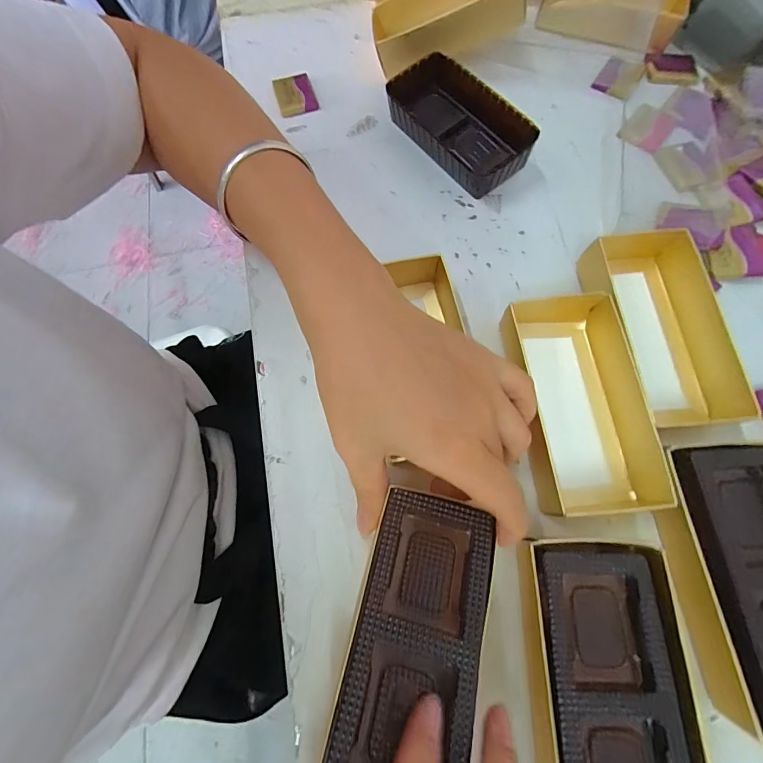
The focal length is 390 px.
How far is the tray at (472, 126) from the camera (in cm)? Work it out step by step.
Edges: (406, 69), (516, 173)
True size ≈ 11.6 cm
Size in pixels = √((516 - 406)² + (173 - 69)²) = 151 px
Depth = focal length × true size / size in pixels = 390 × 11.6 / 151 = 30.0 cm
